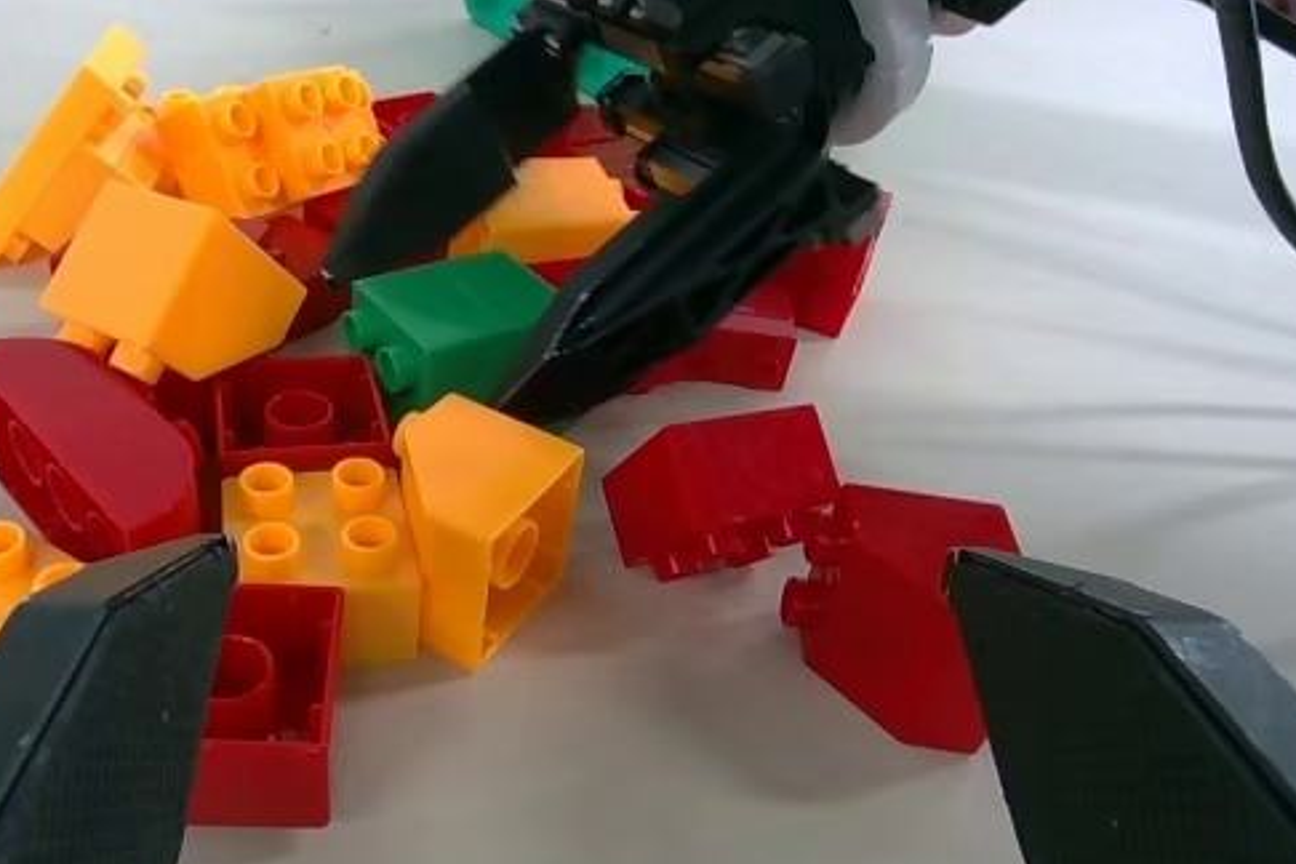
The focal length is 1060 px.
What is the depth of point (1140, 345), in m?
0.289
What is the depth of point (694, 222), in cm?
19.1
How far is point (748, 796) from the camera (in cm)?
16.2
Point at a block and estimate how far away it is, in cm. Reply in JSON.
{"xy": [465, 329], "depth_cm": 19.7}
